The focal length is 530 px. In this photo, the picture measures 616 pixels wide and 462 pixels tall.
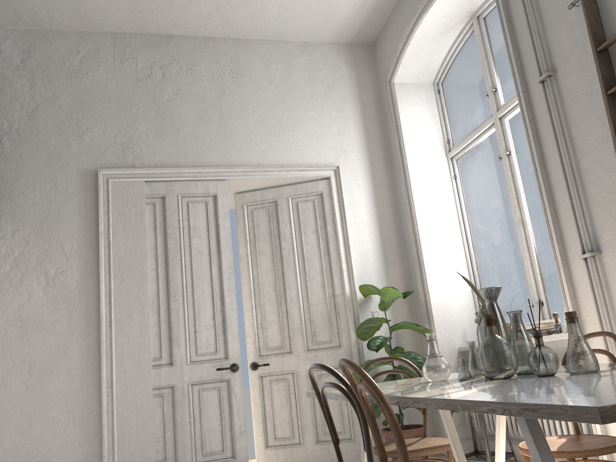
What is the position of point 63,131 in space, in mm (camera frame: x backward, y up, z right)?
(-5062, 988, -2321)

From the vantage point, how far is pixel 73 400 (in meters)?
4.49

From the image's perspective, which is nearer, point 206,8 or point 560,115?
point 560,115

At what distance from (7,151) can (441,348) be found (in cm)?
441

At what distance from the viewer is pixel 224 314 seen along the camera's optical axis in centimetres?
499

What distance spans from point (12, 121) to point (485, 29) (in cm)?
445

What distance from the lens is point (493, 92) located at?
475 cm

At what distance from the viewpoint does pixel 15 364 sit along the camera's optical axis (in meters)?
4.46

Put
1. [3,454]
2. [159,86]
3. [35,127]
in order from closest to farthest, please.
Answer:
[3,454] → [35,127] → [159,86]

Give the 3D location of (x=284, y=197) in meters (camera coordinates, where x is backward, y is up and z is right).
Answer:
(-5.63, 0.40, -0.24)

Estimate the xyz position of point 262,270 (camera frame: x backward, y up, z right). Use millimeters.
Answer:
(-5519, -360, -470)

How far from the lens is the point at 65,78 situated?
5.20 m

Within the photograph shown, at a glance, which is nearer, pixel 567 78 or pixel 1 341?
pixel 567 78

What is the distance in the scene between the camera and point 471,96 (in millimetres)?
5145

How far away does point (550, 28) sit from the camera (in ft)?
11.0

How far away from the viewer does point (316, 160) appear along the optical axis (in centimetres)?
560

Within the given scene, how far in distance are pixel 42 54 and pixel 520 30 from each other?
436 cm

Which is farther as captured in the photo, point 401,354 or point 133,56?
point 133,56

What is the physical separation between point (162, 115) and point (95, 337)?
223 centimetres

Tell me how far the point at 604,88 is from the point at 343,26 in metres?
3.51

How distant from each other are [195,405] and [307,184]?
8.00ft

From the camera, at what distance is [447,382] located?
2.26m

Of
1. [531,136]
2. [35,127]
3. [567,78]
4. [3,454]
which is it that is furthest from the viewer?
[35,127]
